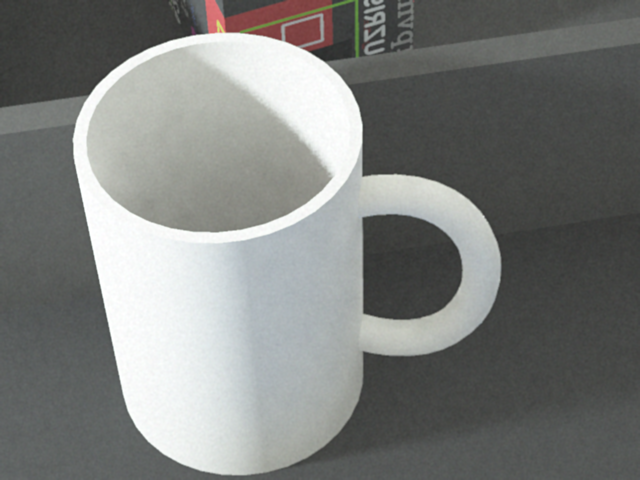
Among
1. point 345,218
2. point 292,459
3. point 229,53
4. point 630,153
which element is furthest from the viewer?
point 630,153

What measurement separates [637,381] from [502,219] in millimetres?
67

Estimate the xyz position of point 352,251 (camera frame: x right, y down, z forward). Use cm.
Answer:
(0.8, 0.3, 40.6)

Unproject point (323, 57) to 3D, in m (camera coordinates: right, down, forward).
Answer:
(0.001, -0.059, 0.517)

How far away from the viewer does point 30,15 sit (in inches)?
22.33

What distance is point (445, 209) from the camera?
397 mm

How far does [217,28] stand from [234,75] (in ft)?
0.276

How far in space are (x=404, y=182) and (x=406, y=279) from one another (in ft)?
0.320

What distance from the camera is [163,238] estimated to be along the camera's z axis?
0.371 meters

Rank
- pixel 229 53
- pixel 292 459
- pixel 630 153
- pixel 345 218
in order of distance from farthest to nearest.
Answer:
1. pixel 630 153
2. pixel 292 459
3. pixel 229 53
4. pixel 345 218

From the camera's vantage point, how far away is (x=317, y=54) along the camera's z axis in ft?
1.689

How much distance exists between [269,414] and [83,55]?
0.597 feet

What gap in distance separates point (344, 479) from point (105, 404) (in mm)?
74

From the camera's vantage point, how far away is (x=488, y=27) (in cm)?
55.8

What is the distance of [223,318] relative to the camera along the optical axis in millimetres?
391

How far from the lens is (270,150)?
1.448 feet

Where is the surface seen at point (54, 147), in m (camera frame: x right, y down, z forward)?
(-0.073, -0.025, 0.437)

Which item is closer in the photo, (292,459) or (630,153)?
(292,459)

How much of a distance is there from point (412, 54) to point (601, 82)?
0.056m

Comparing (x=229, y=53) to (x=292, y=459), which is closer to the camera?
(x=229, y=53)

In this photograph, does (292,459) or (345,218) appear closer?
(345,218)

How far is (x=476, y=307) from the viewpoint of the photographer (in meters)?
0.423

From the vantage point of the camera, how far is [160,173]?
0.441 meters
